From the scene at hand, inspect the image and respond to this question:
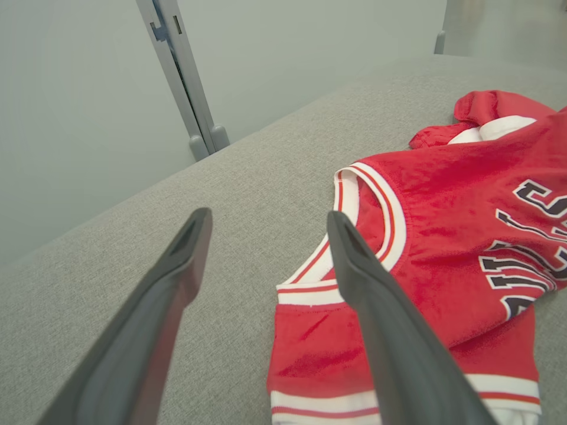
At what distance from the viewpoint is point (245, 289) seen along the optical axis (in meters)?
0.234

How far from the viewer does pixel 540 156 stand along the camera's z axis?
231 mm

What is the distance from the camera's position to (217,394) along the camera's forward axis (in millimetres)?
184

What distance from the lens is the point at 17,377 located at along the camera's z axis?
0.200m

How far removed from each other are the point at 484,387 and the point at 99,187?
73.9cm

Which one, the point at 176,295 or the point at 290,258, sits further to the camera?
the point at 290,258

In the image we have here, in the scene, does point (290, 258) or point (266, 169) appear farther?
point (266, 169)

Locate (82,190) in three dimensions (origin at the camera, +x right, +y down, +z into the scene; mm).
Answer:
(-461, -49, 618)

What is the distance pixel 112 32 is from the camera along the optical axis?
515 mm

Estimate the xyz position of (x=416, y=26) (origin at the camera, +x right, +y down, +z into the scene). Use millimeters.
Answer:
(494, -696, 1076)

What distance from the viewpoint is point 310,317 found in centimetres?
20.0

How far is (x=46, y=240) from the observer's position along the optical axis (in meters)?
0.616

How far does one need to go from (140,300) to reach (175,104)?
0.697 m

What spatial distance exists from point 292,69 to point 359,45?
0.286 meters

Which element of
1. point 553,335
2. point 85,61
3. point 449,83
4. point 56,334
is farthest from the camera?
point 85,61

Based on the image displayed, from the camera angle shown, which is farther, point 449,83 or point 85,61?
point 85,61

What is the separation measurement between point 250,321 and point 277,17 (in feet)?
2.523

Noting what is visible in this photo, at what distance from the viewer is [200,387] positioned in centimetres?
18.7

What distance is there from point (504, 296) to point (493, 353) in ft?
0.112

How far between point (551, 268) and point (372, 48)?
1.001 metres

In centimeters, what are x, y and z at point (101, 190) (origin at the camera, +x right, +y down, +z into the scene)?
(-43.3, -5.2, 64.7)

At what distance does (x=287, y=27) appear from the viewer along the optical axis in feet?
2.457

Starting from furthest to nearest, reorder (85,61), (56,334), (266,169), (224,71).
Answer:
(224,71), (85,61), (266,169), (56,334)
